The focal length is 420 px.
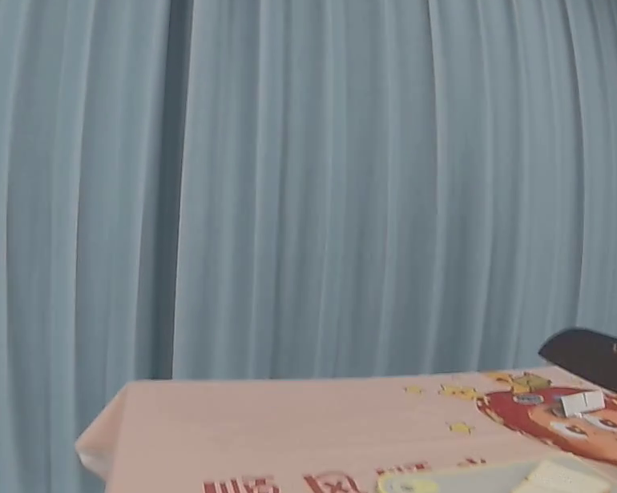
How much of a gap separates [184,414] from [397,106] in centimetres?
115.9

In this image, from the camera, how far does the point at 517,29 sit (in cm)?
152.5

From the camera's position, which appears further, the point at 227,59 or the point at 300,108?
the point at 300,108

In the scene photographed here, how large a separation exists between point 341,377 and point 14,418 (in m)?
0.989

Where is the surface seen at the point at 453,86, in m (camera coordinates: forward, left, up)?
(1.407, -0.503, 0.545)

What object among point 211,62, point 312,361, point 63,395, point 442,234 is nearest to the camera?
point 63,395

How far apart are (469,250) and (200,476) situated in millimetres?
1286

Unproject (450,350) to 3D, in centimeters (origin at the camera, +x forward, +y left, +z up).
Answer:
(141.4, -49.9, -34.5)

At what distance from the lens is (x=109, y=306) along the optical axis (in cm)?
99.7

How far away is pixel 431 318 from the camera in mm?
1337

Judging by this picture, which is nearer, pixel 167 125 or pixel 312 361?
pixel 167 125

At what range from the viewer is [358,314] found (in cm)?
127.7

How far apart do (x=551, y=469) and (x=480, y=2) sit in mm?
1630

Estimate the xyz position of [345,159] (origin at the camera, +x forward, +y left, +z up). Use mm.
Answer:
(1266, -114, 259)

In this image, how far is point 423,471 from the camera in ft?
1.244

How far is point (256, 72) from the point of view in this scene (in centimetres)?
114.9

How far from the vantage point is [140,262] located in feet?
3.299

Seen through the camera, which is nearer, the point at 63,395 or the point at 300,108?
the point at 63,395

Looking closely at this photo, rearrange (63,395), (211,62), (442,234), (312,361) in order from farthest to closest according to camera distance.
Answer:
(442,234) → (312,361) → (211,62) → (63,395)

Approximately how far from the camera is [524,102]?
151.2 centimetres

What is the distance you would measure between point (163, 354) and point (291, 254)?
46.4 centimetres

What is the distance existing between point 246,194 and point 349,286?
16.31 inches

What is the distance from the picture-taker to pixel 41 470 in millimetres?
940
